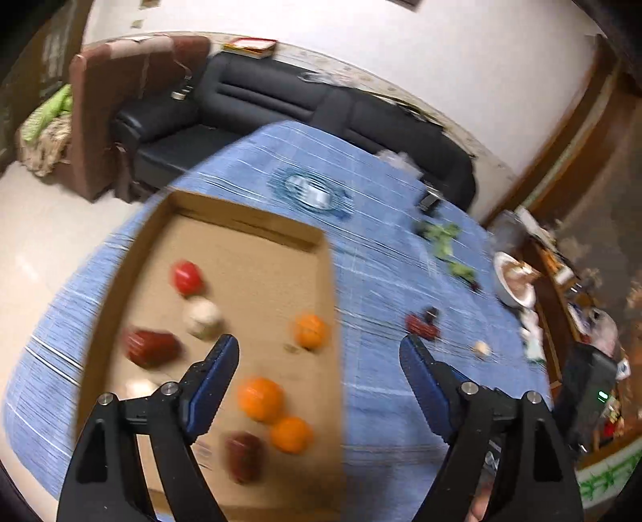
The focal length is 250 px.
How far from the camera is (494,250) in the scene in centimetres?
57.4

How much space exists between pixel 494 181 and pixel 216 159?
1.791m

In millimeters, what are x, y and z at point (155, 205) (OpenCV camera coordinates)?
(-177, -69, 217)

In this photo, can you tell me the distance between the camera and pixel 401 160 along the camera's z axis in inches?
37.60

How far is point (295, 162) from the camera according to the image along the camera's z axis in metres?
0.470

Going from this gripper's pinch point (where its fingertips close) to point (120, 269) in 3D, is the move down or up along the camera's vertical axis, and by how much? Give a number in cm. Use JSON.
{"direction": "up", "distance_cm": 3.5}

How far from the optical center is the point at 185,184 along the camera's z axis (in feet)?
1.014

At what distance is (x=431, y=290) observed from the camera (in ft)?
1.263

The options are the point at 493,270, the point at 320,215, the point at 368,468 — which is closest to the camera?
the point at 368,468

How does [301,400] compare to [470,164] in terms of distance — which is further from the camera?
[470,164]

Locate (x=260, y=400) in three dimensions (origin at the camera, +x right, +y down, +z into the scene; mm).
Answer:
(-45, 99, 164)

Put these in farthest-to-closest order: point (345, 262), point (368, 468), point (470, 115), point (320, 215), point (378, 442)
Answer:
point (470, 115) > point (320, 215) > point (345, 262) > point (378, 442) > point (368, 468)

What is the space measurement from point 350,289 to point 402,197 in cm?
36.1

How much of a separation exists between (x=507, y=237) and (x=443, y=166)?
867 mm

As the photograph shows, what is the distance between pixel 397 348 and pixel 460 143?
1.581 meters

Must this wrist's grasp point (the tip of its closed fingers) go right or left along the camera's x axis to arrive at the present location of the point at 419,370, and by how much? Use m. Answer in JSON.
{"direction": "right", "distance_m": 0.041}

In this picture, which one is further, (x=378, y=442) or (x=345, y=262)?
(x=345, y=262)

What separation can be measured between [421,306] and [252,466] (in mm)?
311

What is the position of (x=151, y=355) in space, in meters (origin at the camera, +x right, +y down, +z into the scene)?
(-0.132, 0.067, 0.152)

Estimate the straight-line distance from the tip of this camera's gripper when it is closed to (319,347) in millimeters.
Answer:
112

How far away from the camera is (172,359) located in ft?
0.576

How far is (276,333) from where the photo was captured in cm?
23.6

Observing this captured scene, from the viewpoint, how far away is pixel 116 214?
1.040 meters

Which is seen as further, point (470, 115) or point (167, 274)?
point (470, 115)

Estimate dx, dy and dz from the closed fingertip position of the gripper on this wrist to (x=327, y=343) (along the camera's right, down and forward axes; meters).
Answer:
(0.007, 0.036, 0.102)

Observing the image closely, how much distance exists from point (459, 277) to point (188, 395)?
1.671ft

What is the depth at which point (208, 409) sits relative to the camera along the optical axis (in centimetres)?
7.3
